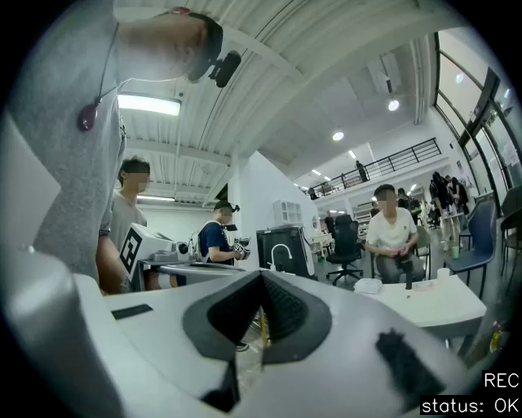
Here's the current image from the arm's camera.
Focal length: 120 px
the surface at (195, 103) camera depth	1.13 meters
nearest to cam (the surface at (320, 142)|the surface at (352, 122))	the surface at (352, 122)
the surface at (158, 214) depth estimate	3.42 meters
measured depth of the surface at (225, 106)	1.28 meters
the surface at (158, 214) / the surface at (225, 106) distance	4.02 meters
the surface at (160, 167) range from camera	2.16 meters
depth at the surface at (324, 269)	2.51 meters
